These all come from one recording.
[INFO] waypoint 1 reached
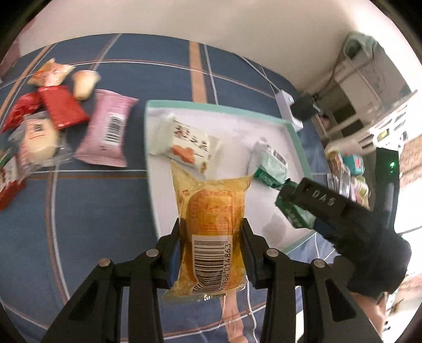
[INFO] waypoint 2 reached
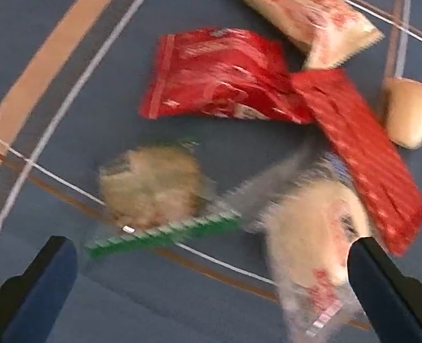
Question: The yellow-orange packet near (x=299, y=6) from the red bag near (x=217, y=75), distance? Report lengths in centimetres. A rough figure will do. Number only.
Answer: 8

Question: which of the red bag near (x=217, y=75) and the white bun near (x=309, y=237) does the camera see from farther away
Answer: red bag

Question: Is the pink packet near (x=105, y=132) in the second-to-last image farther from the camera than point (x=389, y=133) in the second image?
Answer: no

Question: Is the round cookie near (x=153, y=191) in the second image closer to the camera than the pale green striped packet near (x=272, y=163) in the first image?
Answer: yes

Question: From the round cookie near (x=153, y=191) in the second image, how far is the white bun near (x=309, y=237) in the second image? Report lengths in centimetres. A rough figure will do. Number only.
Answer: 8

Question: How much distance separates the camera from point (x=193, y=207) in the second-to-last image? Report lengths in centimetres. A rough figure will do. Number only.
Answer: 10

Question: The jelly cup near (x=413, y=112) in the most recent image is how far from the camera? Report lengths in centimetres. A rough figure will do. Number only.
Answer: 20

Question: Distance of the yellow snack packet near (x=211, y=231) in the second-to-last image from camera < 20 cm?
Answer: yes

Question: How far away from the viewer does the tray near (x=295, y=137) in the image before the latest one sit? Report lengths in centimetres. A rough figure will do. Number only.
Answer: 31

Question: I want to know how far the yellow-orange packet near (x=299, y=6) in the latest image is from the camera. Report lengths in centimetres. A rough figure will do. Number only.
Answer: 21

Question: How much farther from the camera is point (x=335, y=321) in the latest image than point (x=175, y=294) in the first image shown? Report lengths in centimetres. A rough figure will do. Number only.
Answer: 6

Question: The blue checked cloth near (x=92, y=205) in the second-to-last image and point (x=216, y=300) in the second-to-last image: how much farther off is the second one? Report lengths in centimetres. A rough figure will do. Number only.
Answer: 2

